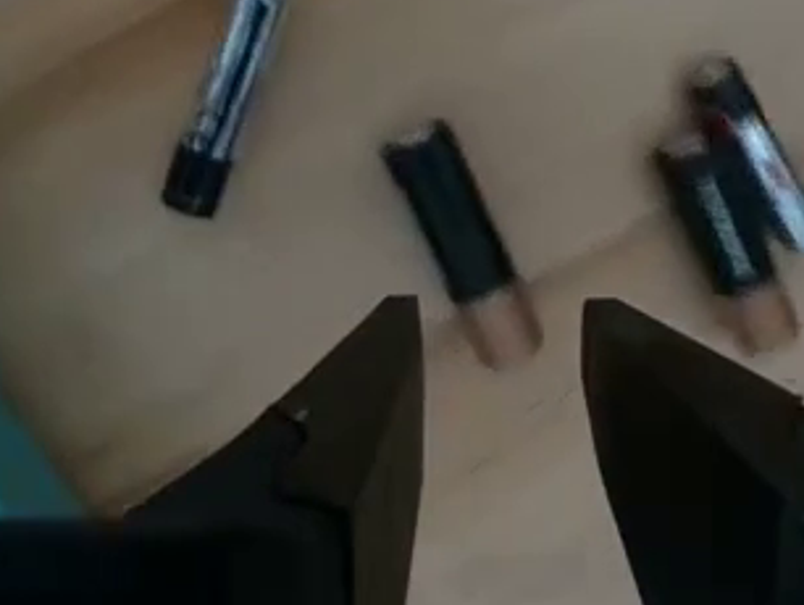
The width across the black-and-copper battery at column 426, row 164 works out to 1.2 centimeters.
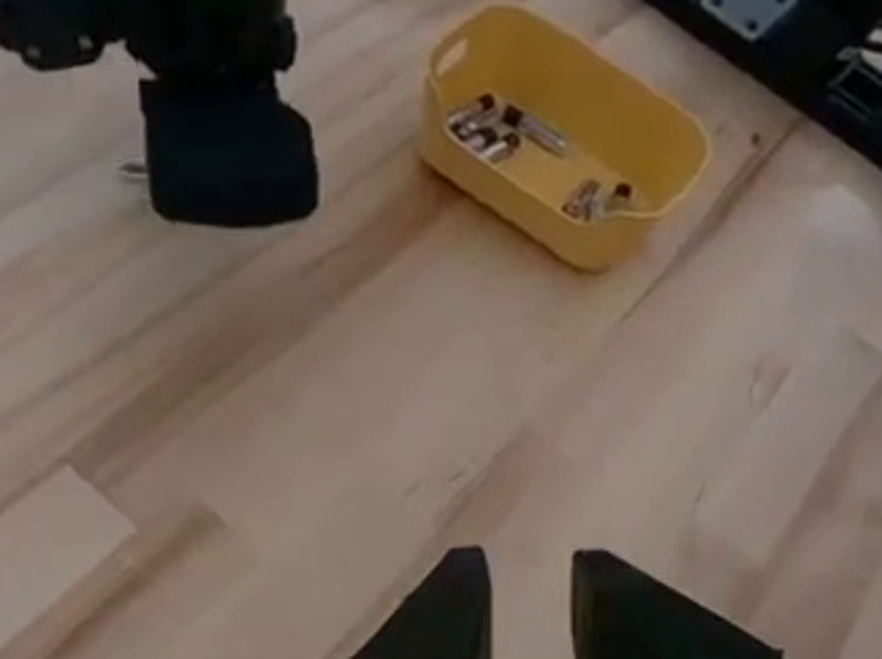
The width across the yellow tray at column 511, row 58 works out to 16.3 centimeters.
